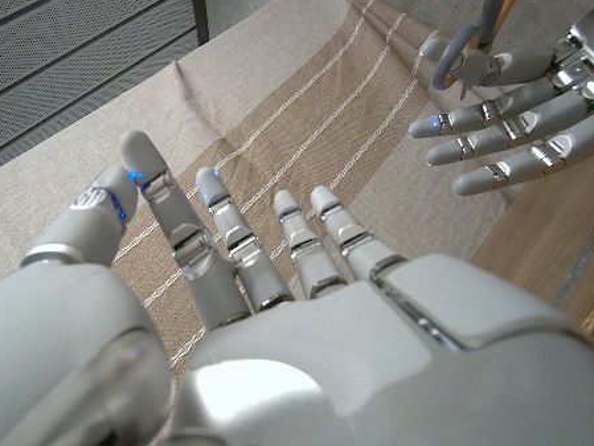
**Camera-to-point (487, 246) range?
[a] 985 millimetres [b] 2197 millimetres [c] 1471 millimetres [d] 659 millimetres**
d

**What distance is point (458, 21) from the camera at?
[a] 924 millimetres [b] 606 millimetres**
a

**Of point (122, 64) and point (390, 217), which sits deeper in the scene?
[a] point (122, 64) [b] point (390, 217)**
a

**Can you see whether point (412, 73) or point (167, 23) is farther from the camera?
[a] point (167, 23) [b] point (412, 73)**
a

**Give the depth of point (417, 113) relative to the camera.
[a] 820 millimetres [b] 433 millimetres**
a

